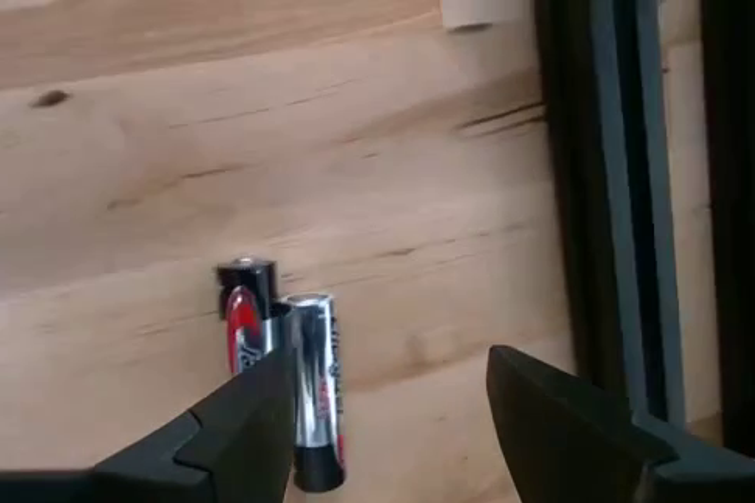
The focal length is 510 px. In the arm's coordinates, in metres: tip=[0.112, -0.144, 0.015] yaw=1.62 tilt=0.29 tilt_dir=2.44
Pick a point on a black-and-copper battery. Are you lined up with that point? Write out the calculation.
Black-and-copper battery: pixel (252, 309)
Going straight down, the gripper lands at: (370, 329)
Offset right in the image ~ -0.032 m
Offset up in the image ~ 0.010 m
Image right, in the arm's axes = (cos(yaw), sin(yaw)) = (cos(1.62), sin(1.62)) = (-0.049, 0.999)
Image up, in the arm's axes = (-sin(yaw), cos(yaw)) = (-0.999, -0.049)
Move = offset right * image right + offset up * image up = -0.032 * (-0.049, 0.999) + 0.010 * (-0.999, -0.049) = (-0.008, -0.032) m
Goal = tip + move = (0.112, -0.144) + (-0.008, -0.032) = (0.104, -0.176) m
Length of the move = sqrt((-0.008)**2 + (-0.032)**2) = 0.033 m
Lined up (within 0.02 m)? 0.033 >= 0.02, so no
